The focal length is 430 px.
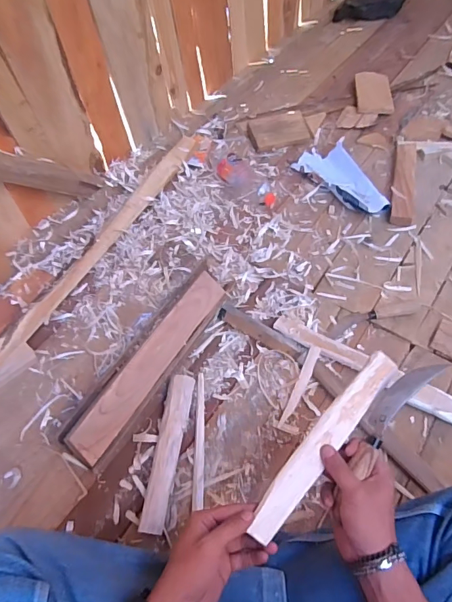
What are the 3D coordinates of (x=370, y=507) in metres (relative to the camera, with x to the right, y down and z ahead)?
(0.148, 0.211, 0.431)

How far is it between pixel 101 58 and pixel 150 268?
455 millimetres

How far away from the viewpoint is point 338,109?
1.224 m

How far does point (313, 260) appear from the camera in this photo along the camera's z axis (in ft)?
3.061

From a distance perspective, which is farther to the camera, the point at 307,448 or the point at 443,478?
the point at 443,478

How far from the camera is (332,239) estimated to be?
965mm

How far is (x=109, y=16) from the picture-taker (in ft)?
2.940

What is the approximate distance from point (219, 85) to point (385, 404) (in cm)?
111.7

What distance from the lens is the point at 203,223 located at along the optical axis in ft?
3.288

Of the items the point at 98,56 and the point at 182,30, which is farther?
the point at 182,30

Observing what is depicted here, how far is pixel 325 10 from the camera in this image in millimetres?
1585

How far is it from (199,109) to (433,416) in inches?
39.15

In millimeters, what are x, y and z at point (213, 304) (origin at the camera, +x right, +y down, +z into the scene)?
(-23, 8, 821)

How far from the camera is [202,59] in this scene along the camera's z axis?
1.188 m

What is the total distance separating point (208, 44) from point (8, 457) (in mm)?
1109

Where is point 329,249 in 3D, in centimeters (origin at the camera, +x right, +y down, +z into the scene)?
(22.8, -11.4, 95.1)

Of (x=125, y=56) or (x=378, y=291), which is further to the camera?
(x=125, y=56)

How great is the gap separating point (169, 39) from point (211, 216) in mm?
453

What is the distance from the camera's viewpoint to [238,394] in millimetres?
754

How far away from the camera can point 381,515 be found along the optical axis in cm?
42.7

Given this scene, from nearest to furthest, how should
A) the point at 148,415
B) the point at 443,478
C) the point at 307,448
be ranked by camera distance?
the point at 307,448 → the point at 443,478 → the point at 148,415

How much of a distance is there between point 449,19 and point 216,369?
1569 mm

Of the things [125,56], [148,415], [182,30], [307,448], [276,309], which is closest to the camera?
[307,448]
